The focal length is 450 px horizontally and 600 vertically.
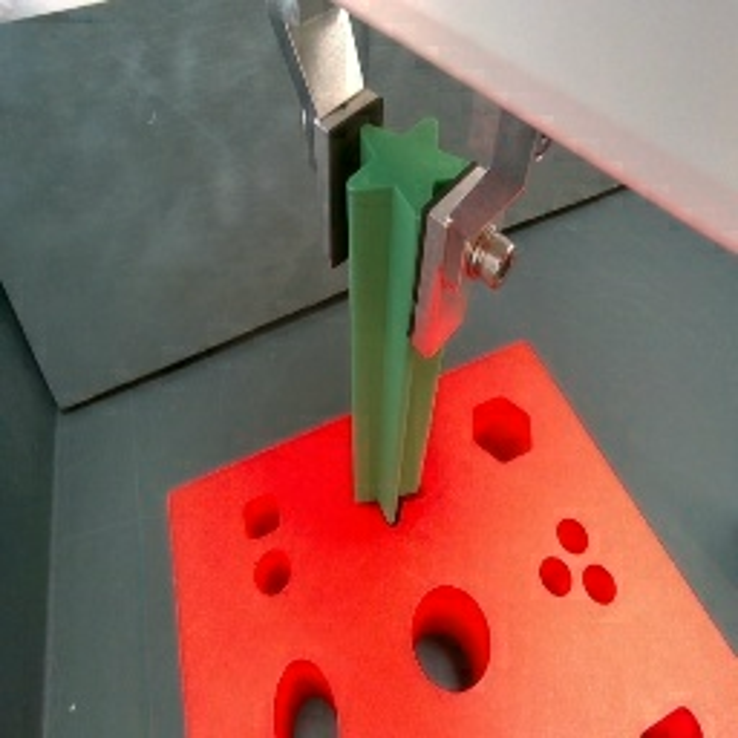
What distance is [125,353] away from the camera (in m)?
0.349

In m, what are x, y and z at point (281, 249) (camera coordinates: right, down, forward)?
(-0.066, -0.077, 0.375)

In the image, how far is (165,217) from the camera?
349mm

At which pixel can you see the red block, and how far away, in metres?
[606,664], 0.196 metres

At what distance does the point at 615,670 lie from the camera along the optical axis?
0.639 ft

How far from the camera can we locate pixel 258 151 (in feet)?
1.192

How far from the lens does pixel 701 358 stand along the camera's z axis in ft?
1.139

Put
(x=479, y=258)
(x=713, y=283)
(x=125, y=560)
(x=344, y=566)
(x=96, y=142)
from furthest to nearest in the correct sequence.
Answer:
(x=713, y=283) → (x=96, y=142) → (x=125, y=560) → (x=344, y=566) → (x=479, y=258)

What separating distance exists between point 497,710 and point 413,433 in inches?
3.73

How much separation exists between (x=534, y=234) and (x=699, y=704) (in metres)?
0.321

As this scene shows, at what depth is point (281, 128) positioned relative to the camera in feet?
1.204

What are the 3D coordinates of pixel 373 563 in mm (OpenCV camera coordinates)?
(6, 71, 224)

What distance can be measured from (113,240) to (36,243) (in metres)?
0.052

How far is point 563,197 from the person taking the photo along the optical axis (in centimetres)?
44.4

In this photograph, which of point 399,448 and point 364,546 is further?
point 364,546

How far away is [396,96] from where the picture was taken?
390mm

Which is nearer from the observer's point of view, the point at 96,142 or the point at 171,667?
the point at 171,667

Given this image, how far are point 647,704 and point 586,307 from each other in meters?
0.253
